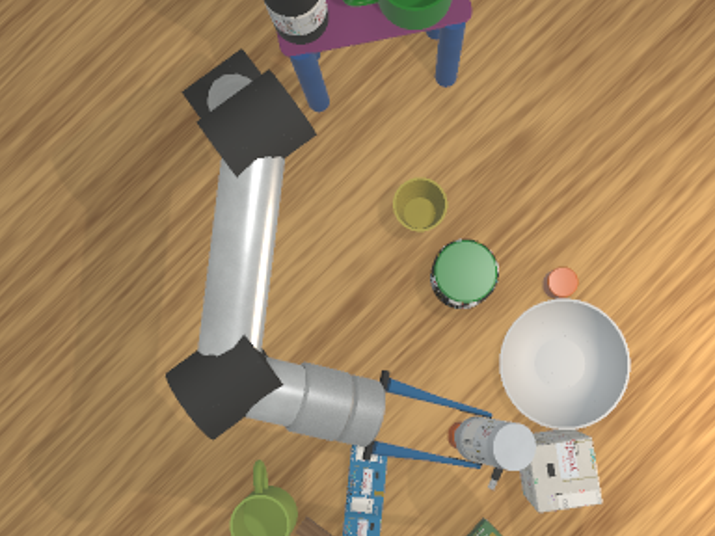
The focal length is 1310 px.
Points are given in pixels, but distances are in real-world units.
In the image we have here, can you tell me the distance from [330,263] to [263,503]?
0.311 m

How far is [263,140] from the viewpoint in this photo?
1.213 meters

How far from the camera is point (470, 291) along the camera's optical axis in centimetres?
153.2

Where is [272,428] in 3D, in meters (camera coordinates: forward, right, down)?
(1.668, -0.106, 0.202)

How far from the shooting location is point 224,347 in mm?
1234

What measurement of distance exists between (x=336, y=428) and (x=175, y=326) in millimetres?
466

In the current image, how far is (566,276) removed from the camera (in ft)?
5.251

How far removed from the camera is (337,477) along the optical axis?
1661 mm

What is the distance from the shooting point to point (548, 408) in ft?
5.372

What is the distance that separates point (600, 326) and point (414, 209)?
27.6 centimetres

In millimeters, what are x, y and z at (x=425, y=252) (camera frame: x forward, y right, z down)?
(1675, 87, -20)

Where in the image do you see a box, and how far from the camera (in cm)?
(362, 527), 161.4 cm

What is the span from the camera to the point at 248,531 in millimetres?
1654

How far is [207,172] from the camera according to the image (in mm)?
1693
